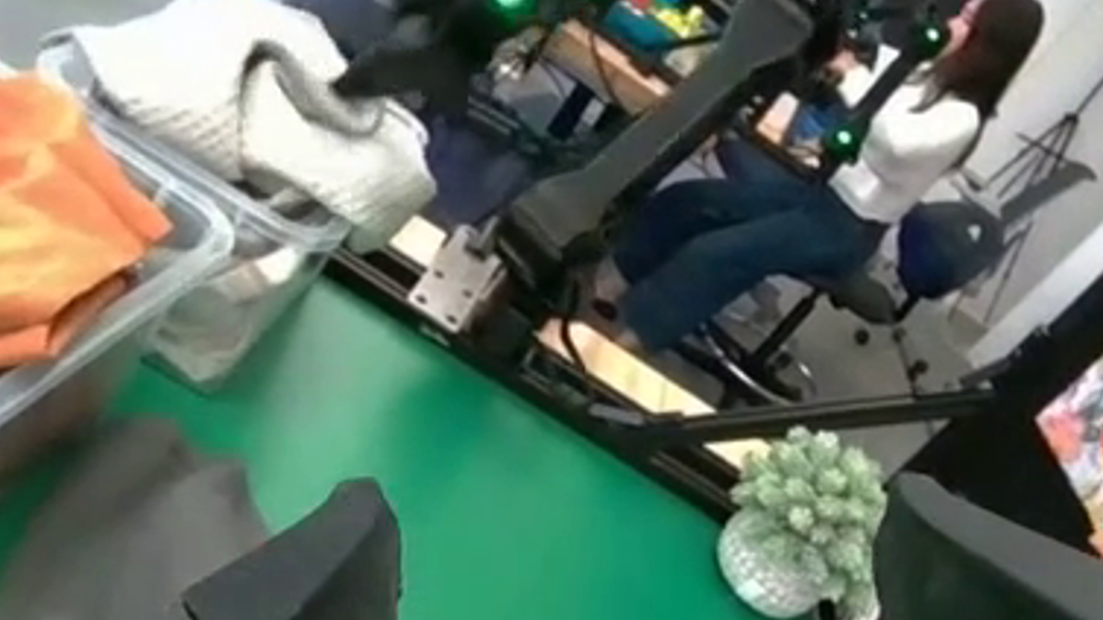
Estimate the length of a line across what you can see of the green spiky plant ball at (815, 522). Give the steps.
Physical size ≈ 11.7 cm
Edges: (788, 564), (863, 452)
Apparent size = √((863 - 788)² + (564 - 452)²) = 135 px
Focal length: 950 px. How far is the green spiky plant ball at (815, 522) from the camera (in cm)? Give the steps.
Depth = focal length × physical size / apparent size = 950 × 11.7 / 135 = 82.3 cm
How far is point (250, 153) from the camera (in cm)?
58.2
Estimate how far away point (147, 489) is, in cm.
52.8
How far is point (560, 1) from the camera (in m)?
0.528
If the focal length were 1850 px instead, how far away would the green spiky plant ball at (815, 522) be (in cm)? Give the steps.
Depth = focal length × physical size / apparent size = 1850 × 11.7 / 135 = 160.3 cm
